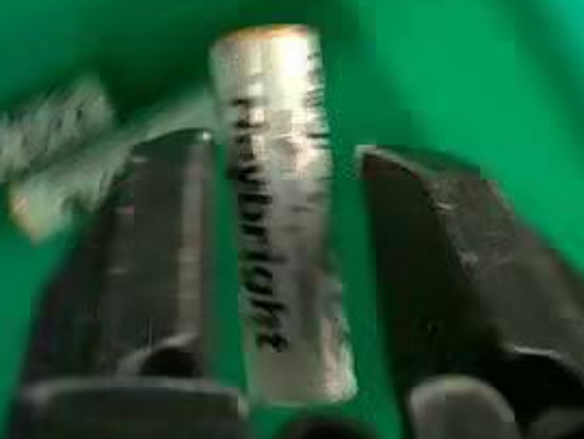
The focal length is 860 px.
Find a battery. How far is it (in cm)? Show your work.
Position in the image: (280, 213)
Edges: (236, 220), (329, 211)
Span in the image = √((329 − 236)² + (220 − 211)²) = 93 px
Actual span ≈ 1.3 cm
Depth = focal length × actual span ÷ span in the image = 860 × 1.3 ÷ 93 = 12.0 cm
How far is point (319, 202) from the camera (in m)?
0.121
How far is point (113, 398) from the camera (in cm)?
6.5
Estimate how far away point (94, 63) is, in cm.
18.3
